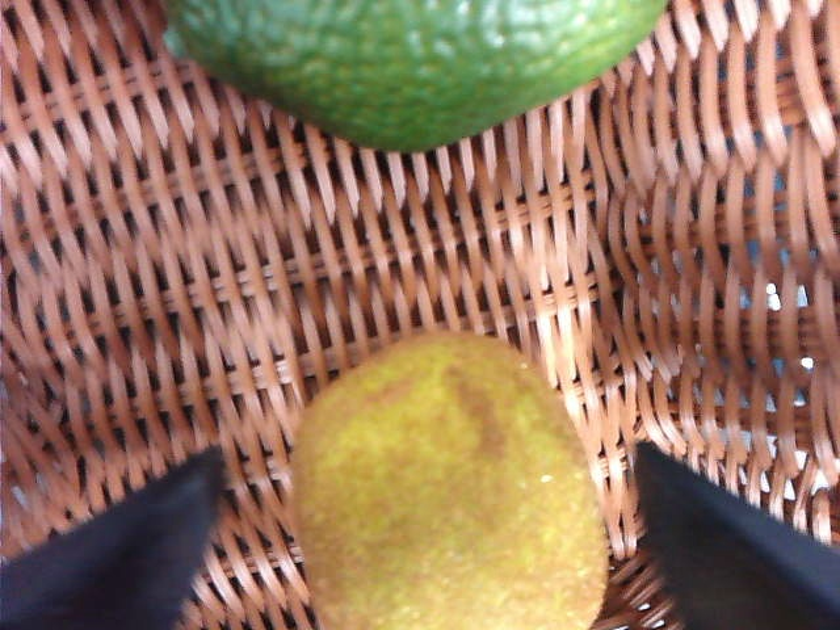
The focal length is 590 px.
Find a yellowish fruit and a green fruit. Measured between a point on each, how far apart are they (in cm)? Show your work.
Yellowish fruit: pixel (446, 488), depth ≈ 9.4 cm
Green fruit: pixel (414, 59), depth ≈ 8.5 cm
Gap across the image ≈ 6.4 cm
Depth gap = 9.4 - 8.5 = 0.9 cm
Distance = √(gap across the image² + depth gap²) = √(6.4² + 0.9²) = 6.5 cm
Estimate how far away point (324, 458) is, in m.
0.098
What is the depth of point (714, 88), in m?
0.105
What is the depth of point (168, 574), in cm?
10.2
